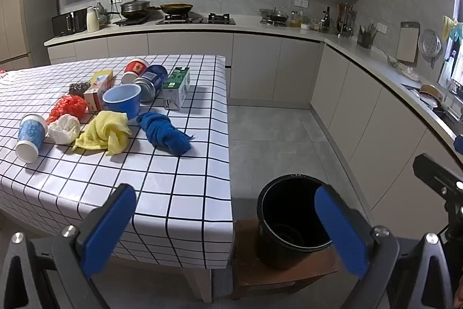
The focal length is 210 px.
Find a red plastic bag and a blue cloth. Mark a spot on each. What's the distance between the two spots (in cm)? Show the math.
Red plastic bag: pixel (68, 107), depth ≈ 37.7 cm
Blue cloth: pixel (165, 133), depth ≈ 33.3 cm
Difference across the image ≈ 25.2 cm
Depth difference = 37.7 - 33.3 = 4.4 cm
Straight-line distance = √(difference across the image² + depth difference²) = √(25.2² + 4.4²) = 25.6 cm
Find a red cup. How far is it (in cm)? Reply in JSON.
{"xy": [134, 69], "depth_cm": 51.7}
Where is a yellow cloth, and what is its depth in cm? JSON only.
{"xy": [105, 133], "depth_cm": 32.5}
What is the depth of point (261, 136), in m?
1.779
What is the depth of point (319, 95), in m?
1.911
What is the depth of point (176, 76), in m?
0.481
